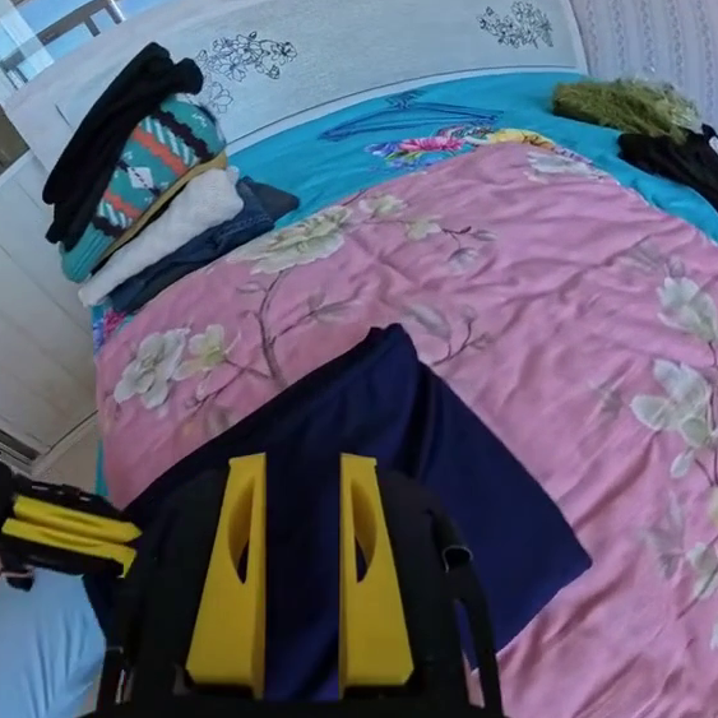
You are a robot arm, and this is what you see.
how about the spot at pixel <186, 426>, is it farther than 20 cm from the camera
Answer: Yes.
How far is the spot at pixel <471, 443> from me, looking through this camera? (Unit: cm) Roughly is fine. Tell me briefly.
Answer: 27 cm from the camera.
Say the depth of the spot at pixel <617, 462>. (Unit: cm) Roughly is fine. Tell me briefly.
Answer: 25 cm from the camera.
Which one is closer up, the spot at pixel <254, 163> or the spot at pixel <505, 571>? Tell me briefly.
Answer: The spot at pixel <505, 571> is the nearer one.
